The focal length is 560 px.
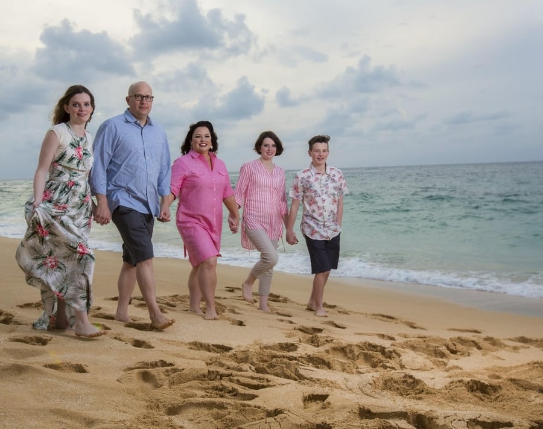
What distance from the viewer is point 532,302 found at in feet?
23.7

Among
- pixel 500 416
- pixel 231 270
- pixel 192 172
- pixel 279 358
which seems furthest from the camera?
pixel 231 270

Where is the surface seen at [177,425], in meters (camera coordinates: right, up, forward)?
(-0.43, -0.97, 2.58)

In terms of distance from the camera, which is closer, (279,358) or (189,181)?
(279,358)

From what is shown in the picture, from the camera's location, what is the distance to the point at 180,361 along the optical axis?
140 inches

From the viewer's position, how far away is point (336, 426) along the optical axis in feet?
8.58

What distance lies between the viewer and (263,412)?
274 cm

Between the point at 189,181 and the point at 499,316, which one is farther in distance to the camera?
the point at 499,316

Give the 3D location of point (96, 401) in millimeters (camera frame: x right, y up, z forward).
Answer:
(-879, -938, 2797)

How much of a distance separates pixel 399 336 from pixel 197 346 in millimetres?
1837

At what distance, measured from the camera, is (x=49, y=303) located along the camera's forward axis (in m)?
4.18

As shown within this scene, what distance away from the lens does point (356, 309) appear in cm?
668

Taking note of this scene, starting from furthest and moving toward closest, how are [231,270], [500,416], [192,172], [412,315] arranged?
[231,270] → [412,315] → [192,172] → [500,416]

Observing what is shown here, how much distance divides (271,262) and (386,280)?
145 inches

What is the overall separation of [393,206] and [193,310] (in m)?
16.1

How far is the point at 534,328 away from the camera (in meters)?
5.81

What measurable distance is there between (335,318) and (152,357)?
258 centimetres

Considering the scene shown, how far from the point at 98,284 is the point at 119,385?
421 centimetres

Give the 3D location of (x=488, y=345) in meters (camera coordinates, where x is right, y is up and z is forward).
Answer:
(1.85, -1.12, 4.76)

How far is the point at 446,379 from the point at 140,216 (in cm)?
256

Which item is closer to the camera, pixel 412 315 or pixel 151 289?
pixel 151 289

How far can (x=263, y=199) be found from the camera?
19.7 ft

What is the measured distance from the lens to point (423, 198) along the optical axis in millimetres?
23062
